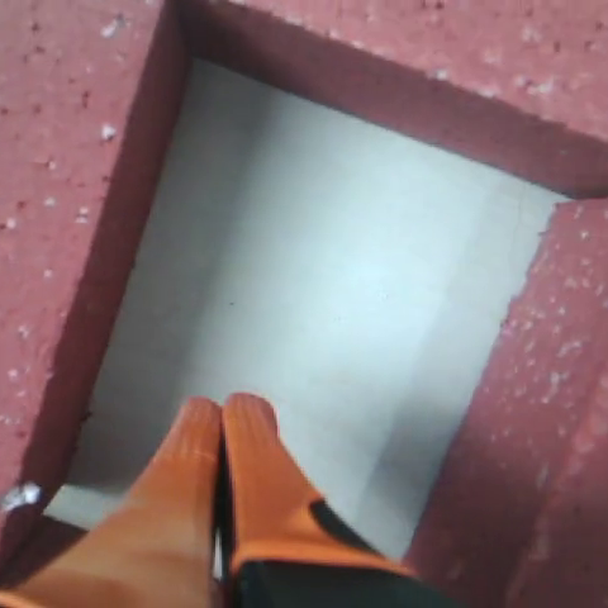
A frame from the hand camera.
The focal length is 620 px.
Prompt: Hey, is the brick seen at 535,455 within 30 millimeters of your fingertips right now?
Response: no

